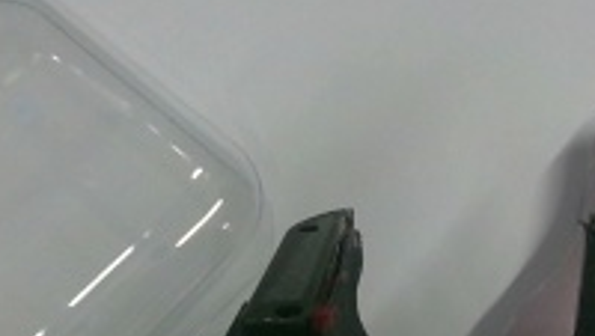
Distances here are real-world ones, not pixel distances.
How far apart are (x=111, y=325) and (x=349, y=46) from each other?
0.359 feet

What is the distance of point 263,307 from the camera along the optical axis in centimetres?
8.0

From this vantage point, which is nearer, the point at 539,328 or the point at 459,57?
the point at 539,328

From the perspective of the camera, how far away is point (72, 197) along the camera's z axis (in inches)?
7.71

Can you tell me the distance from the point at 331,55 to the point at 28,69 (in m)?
0.09

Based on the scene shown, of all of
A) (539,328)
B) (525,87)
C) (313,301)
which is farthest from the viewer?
(525,87)

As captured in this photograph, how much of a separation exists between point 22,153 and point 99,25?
4.8 centimetres

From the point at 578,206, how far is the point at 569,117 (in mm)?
30

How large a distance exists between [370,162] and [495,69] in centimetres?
5.2

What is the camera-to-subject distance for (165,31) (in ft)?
0.72

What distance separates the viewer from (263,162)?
0.642 ft

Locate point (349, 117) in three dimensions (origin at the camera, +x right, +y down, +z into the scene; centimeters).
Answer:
(1.6, -1.5, 20.0)

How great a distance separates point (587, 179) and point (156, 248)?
4.74 inches

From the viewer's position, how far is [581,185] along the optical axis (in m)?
0.18

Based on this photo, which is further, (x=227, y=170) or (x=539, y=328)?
(x=227, y=170)

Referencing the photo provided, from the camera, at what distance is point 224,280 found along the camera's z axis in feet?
0.59

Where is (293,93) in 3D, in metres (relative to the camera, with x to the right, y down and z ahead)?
(0.000, -0.022, 0.205)

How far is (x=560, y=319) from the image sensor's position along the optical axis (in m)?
0.14

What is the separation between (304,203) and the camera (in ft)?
0.62

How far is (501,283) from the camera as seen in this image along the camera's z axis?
17.1cm

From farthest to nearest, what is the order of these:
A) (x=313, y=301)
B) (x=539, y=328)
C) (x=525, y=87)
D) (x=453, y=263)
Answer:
(x=525, y=87), (x=453, y=263), (x=539, y=328), (x=313, y=301)

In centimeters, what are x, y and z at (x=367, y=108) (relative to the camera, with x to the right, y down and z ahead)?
(2.2, -1.8, 20.1)

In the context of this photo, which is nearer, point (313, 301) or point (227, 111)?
point (313, 301)
